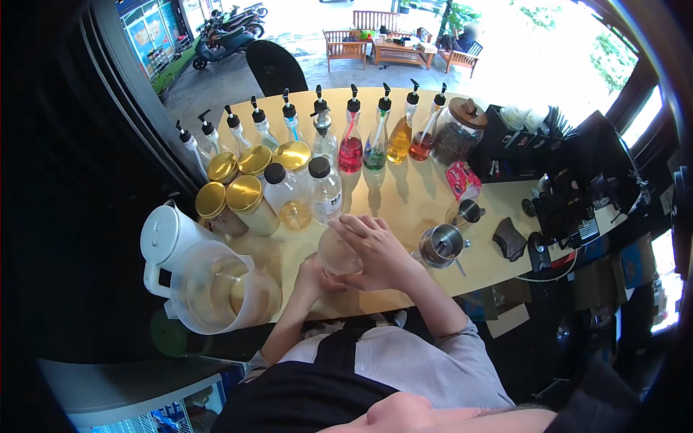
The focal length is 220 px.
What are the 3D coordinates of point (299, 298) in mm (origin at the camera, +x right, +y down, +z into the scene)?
(-109, 158, 444)

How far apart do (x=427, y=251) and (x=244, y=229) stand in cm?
47.9

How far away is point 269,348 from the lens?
1.295ft

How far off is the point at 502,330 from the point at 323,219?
142.5 cm

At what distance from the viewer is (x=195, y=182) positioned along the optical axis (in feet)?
1.787

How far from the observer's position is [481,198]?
631 millimetres

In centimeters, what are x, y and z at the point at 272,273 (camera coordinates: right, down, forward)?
(-20.4, 13.0, 54.1)

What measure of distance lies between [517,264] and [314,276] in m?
0.640

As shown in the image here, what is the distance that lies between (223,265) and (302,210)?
259 millimetres

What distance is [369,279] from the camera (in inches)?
12.69

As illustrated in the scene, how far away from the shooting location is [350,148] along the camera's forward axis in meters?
0.573

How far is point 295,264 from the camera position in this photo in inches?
21.81

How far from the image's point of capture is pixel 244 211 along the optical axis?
17.14 inches

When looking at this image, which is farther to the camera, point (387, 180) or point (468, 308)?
point (468, 308)

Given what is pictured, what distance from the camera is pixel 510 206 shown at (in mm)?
631

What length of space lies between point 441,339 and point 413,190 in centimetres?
42.9

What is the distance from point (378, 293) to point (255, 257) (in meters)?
0.329

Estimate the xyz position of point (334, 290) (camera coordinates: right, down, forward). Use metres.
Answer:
(-0.037, 0.146, 0.466)

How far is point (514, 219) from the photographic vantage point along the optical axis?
60.9 centimetres
